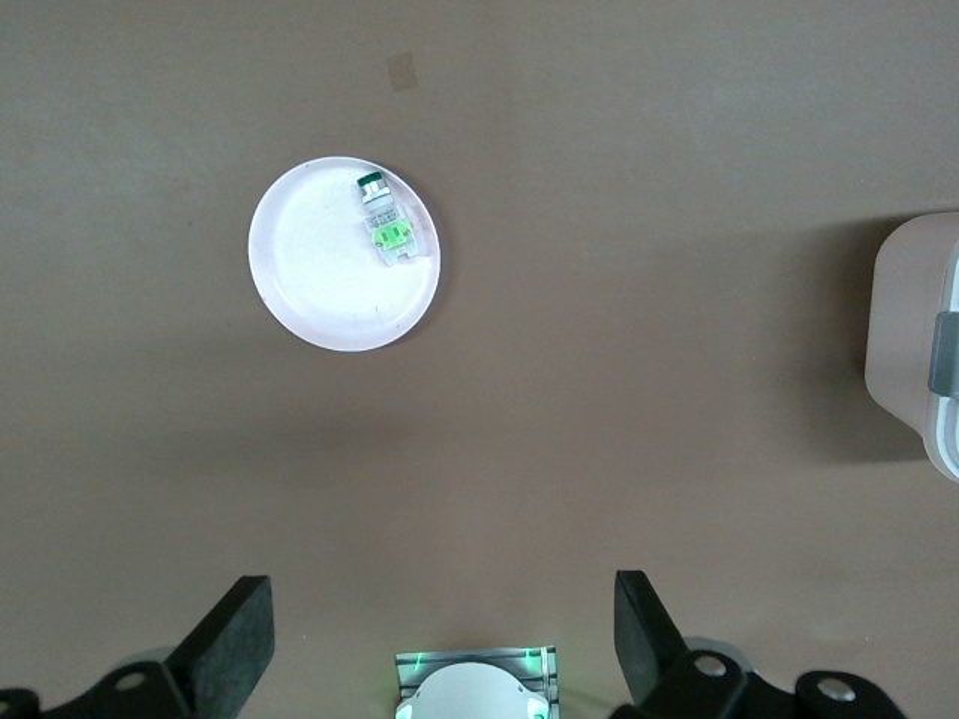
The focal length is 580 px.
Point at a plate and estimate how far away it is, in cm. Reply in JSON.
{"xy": [324, 280], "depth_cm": 57.6}
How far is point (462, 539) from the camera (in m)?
0.656
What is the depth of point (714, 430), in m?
0.613
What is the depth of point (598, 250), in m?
0.565
